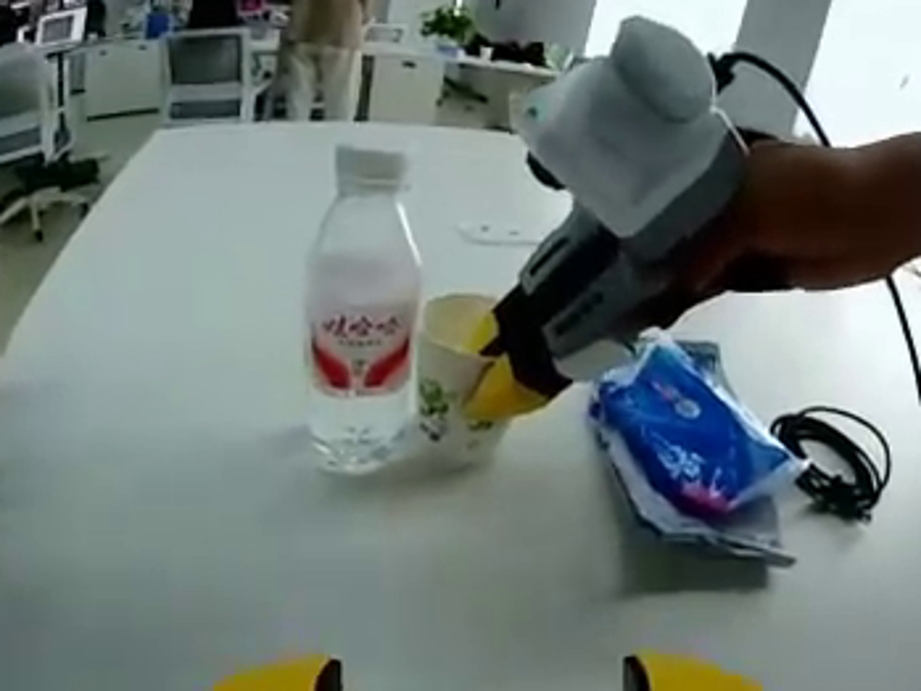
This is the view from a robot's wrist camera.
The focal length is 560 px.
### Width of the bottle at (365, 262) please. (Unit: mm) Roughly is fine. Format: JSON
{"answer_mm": 50}

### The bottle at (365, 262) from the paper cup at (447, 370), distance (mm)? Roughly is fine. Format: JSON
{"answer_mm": 77}

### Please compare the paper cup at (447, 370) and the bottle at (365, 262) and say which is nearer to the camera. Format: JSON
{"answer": "bottle"}

